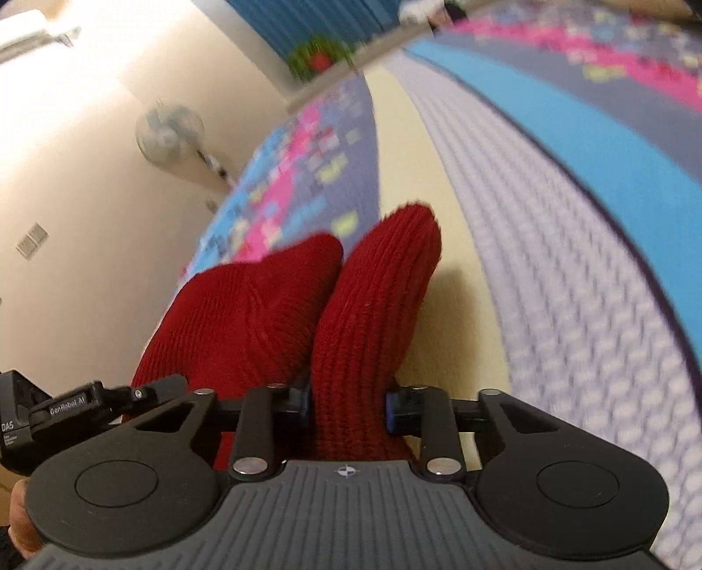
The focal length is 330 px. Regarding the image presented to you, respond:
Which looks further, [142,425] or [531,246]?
[531,246]

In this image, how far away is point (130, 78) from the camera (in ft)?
5.035

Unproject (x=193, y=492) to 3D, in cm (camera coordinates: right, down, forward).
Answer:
(-2.8, 3.5, 4.6)

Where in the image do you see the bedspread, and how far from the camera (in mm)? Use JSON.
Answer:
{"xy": [569, 228], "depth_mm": 206}

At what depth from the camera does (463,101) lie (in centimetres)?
45.9

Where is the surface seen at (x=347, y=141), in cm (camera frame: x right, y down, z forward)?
(-0.5, -33.0, 66.2)

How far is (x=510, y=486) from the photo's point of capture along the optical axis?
0.156 feet

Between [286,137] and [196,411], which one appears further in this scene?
[286,137]

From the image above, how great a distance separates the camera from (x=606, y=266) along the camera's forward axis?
0.170m

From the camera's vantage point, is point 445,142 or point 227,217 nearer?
point 445,142

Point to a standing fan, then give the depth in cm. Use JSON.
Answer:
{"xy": [169, 132], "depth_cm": 156.6}

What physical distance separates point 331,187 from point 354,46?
205.6 cm

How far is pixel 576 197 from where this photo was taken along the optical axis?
0.216 metres

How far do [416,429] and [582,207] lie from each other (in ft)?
0.755

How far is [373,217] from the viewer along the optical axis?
391 millimetres

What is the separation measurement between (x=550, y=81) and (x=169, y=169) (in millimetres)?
2118

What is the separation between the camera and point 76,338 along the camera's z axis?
1.036 metres

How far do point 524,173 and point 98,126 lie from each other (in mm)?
2211

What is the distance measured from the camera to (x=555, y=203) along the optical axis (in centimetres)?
22.8
